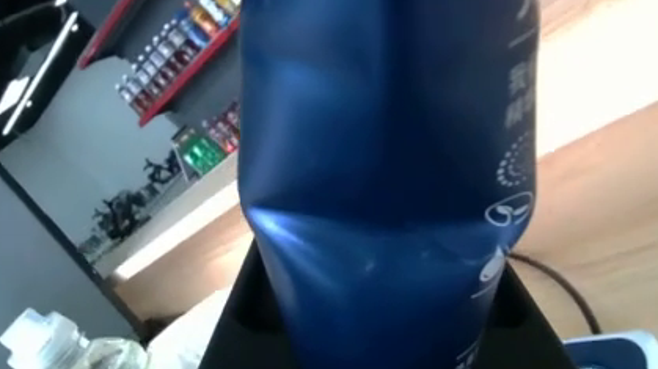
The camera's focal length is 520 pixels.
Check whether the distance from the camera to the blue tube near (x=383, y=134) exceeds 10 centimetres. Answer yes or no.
No.
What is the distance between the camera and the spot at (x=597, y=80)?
42.0 centimetres.
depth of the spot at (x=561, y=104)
44.2 centimetres.
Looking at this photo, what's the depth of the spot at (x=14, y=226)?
59.1 centimetres.
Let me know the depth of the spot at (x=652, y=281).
30.0 centimetres.
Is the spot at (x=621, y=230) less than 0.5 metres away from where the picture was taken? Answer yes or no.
Yes.
